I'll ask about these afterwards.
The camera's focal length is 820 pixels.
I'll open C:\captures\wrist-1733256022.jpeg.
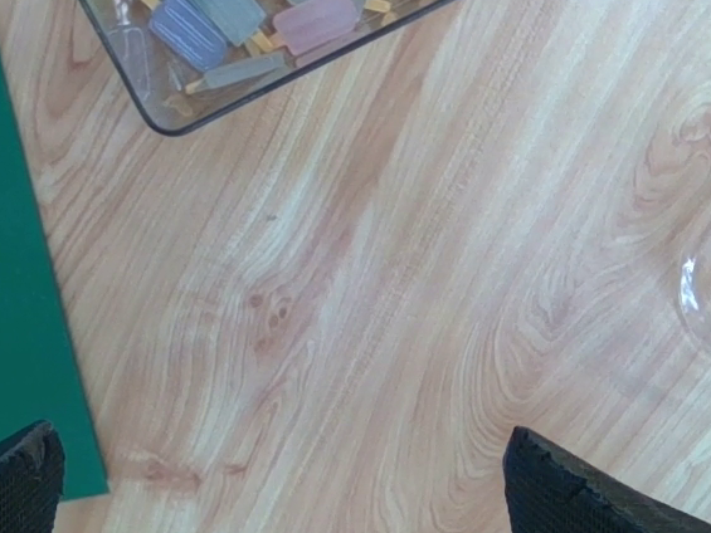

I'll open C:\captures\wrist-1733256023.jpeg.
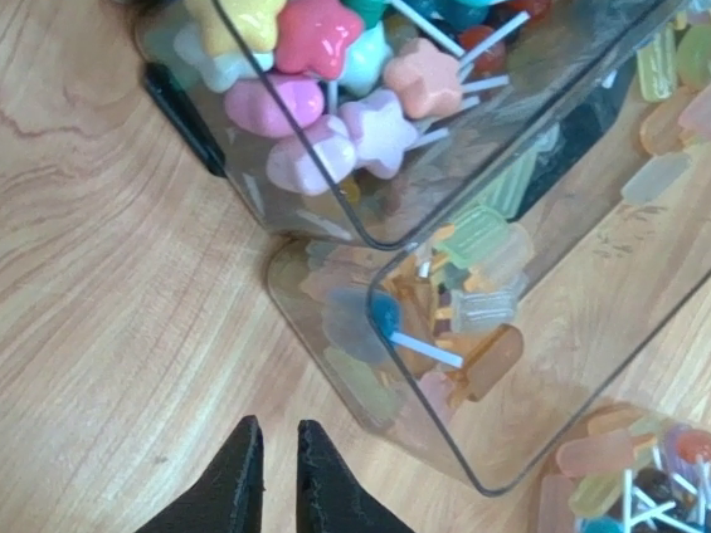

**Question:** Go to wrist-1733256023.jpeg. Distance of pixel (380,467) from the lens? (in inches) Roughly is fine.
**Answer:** 11 inches

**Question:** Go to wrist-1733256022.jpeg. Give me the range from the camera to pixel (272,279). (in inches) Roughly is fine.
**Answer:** 13 inches

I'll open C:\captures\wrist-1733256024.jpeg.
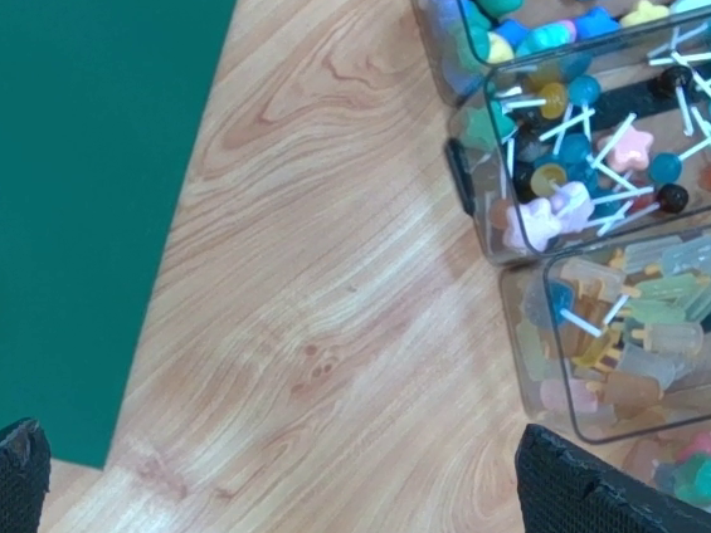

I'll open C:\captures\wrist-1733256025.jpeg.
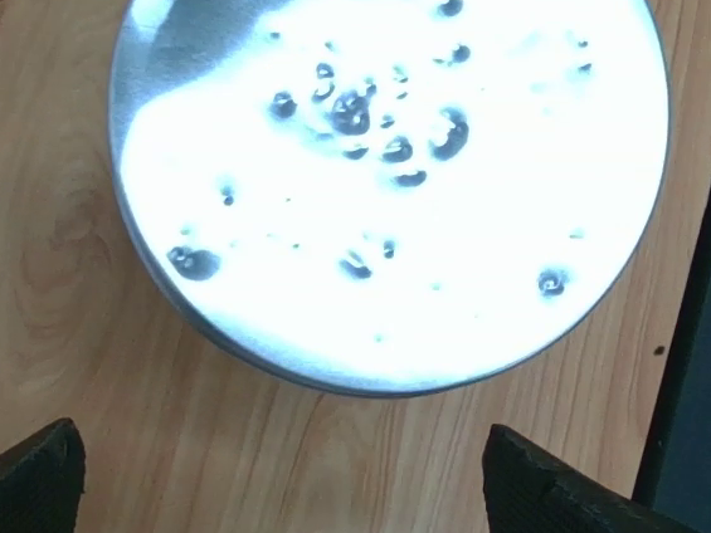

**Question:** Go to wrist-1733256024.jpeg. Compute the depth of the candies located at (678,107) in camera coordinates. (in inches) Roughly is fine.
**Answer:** 16 inches

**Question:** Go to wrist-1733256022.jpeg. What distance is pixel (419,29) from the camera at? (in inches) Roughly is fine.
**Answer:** 11 inches

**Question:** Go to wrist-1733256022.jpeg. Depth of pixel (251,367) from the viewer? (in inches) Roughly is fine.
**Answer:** 13 inches

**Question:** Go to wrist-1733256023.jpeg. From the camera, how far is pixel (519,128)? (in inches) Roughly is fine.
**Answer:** 9 inches

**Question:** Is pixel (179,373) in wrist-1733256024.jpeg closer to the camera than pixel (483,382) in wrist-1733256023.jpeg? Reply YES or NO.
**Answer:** NO

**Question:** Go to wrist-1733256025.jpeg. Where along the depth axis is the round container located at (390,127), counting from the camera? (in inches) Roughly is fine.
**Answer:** 5 inches

